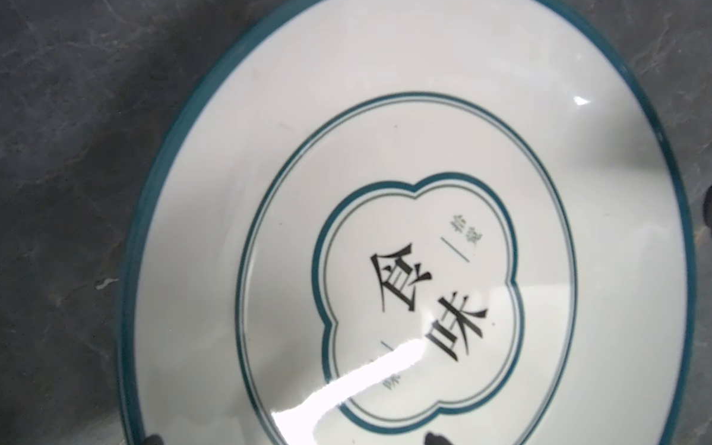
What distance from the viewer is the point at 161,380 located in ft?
0.31

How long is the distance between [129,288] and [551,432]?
0.15 m

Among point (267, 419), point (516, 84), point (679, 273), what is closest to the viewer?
point (267, 419)

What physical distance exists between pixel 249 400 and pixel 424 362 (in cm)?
6.1

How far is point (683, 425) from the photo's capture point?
233 mm

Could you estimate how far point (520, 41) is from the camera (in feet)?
0.46

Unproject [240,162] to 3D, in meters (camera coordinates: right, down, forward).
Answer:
(-0.033, -0.015, 0.107)

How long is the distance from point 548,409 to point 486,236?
2.59 inches

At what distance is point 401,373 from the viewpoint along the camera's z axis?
0.14 meters

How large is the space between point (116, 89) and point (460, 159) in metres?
0.12

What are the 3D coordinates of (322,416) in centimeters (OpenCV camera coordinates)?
(-1.2, 5.8, 12.6)

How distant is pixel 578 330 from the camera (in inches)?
6.50

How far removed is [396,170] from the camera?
0.14m

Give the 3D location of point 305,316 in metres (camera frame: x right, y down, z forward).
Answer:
(-0.017, 0.028, 0.123)

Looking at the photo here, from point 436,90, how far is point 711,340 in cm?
21.4

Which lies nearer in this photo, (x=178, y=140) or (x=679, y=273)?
(x=178, y=140)

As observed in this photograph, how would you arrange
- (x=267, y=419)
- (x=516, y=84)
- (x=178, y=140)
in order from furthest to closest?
(x=516, y=84)
(x=267, y=419)
(x=178, y=140)

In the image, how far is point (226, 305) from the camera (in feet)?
0.36

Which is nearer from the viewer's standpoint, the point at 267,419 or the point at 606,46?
the point at 267,419

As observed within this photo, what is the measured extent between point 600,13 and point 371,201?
153 mm

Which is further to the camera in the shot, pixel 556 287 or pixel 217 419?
pixel 556 287

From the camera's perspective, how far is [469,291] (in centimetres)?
14.8

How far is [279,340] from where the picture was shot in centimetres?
12.0
